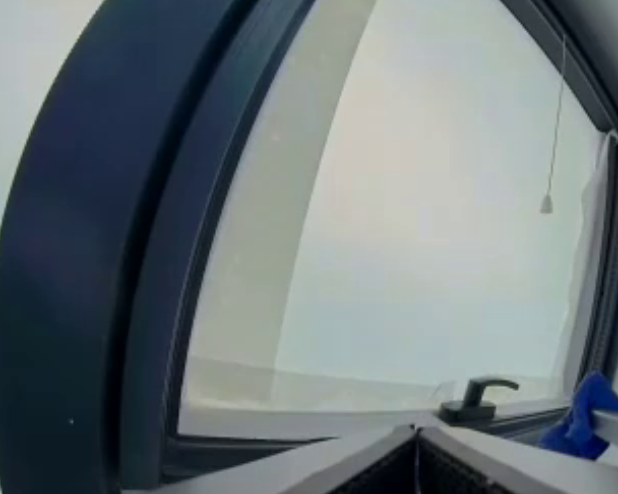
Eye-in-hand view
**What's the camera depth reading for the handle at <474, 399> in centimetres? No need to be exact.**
Approximately 37 cm.

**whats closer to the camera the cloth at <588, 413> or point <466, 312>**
The cloth at <588, 413>.

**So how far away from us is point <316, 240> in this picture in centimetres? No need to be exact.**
Approximately 33 cm.

